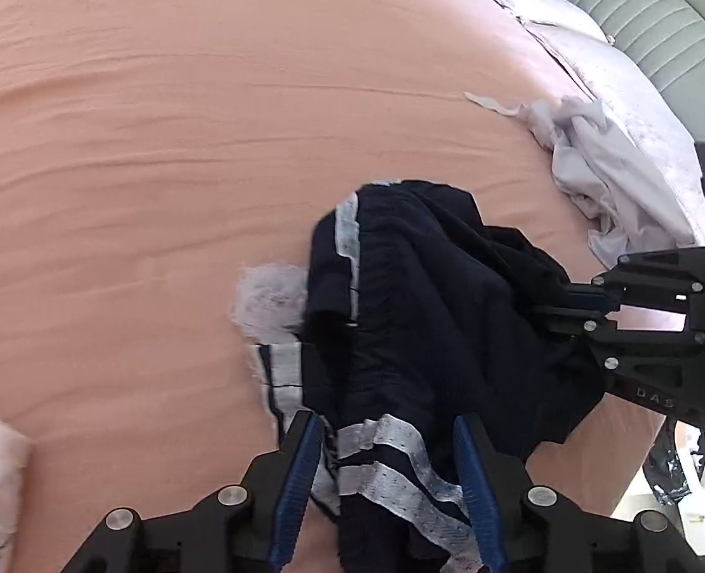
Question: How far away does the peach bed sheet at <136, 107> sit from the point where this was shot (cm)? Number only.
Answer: 19.4

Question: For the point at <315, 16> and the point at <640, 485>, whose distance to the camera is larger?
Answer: point at <640, 485>

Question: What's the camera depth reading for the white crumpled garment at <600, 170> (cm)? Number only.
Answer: 28.9

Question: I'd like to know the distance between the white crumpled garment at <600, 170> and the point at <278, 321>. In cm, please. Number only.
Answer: 30.6

